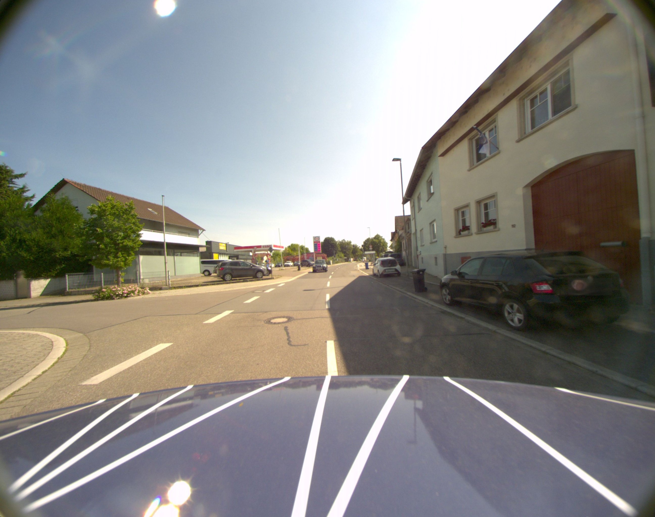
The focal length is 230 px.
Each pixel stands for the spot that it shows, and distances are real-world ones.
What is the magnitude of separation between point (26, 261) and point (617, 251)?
29539 millimetres

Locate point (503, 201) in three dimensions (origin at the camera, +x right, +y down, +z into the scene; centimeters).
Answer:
(624, -213, 824)

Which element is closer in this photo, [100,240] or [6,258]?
[100,240]

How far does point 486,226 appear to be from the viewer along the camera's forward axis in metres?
9.36

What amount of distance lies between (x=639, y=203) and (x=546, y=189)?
7.67 ft

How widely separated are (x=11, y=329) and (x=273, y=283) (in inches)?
463

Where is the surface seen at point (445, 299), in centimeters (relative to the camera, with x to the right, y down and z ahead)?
(348, 116, 688)

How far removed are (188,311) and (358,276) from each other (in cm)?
1553

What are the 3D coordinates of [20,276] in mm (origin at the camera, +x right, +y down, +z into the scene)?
(-22037, 1125, 16453)

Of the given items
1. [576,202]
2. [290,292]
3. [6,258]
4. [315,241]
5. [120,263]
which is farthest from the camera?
[315,241]

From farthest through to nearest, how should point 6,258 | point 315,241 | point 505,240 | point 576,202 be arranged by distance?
point 315,241 → point 6,258 → point 505,240 → point 576,202

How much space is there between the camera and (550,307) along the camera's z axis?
3747 millimetres

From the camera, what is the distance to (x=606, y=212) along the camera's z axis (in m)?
5.57

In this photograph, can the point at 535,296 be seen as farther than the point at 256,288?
No

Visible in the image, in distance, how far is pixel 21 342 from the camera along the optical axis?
217 inches

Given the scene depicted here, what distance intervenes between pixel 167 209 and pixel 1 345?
32861mm

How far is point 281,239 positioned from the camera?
131ft

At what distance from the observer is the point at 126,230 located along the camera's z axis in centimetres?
1331

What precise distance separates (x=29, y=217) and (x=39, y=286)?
204 inches

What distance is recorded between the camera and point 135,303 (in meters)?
11.6

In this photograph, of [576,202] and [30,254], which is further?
[30,254]

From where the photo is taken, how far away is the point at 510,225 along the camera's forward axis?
8010 mm

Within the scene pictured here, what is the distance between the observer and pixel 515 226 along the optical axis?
7780 mm
